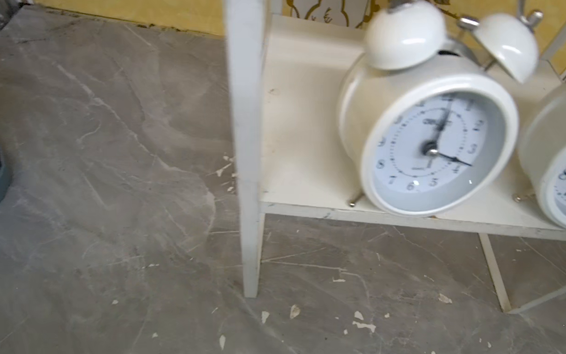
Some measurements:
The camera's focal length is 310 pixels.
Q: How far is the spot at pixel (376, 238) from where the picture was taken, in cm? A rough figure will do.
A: The camera is 36 cm from the spot at pixel (376, 238).
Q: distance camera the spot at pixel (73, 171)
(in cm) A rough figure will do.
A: Around 38 cm.
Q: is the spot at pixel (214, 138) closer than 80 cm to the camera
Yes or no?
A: Yes.
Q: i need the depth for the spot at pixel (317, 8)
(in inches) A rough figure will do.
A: 22 in or so.
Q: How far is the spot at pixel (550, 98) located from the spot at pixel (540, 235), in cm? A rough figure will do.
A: It's about 8 cm.
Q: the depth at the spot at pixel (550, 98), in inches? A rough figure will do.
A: I'd say 7 in.
